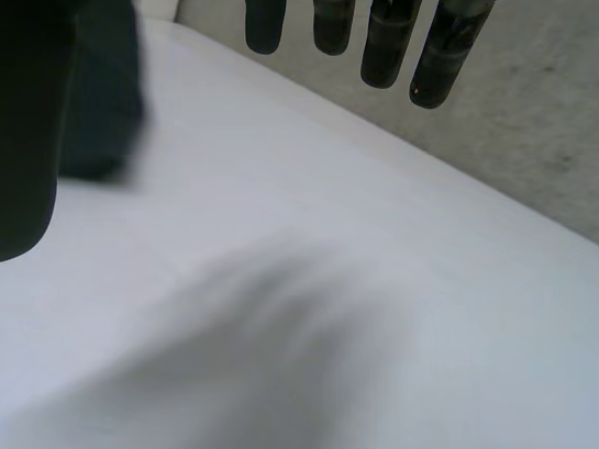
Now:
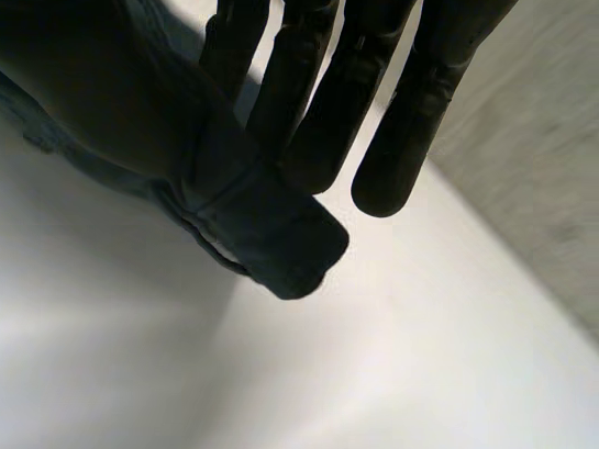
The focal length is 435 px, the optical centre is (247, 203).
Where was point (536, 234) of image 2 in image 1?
[535, 174]
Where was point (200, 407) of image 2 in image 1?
[329, 448]
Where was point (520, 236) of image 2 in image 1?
[520, 182]
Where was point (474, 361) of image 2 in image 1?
[548, 309]
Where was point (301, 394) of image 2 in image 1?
[419, 396]
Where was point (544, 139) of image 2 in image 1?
[510, 84]
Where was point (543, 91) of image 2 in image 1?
[493, 41]
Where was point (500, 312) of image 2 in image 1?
[542, 256]
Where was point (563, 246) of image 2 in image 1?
[564, 178]
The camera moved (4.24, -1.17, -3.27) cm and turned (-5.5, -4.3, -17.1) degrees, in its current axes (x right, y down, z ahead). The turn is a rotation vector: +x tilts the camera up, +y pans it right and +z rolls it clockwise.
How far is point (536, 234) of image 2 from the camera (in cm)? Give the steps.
In image 1: (535, 174)
Lens distortion: small
Corrected for the turn = (535, 174) rotated by (5.5, 4.3, 17.1) degrees = (586, 226)
Parallax in x = 586 − 536 = 50 px
Pixels from centre = 586 − 247 = 339 px
Depth = (focal length × move right − pixels from centre × move ahead) ÷ parallax = (435 × 4.24 − 339 × (-3.27)) ÷ 50 = (1844.4 − (-1108.53)) ÷ 50 = 2952.93 ÷ 50 = 59.1 cm
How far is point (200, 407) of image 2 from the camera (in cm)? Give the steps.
In image 1: (329, 448)
Lens distortion: small
Corrected for the turn = (329, 448) rotated by (5.5, 4.3, 17.1) degrees = (291, 416)
Parallax in x = 291 − 200 = 91 px
Pixels from centre = 291 − 247 = 44 px
Depth = (focal length × move right − pixels from centre × move ahead) ÷ parallax = (435 × 4.24 − 44 × (-3.27)) ÷ 91 = (1844.4 − (-143.88)) ÷ 91 = 1988.28 ÷ 91 = 21.8 cm
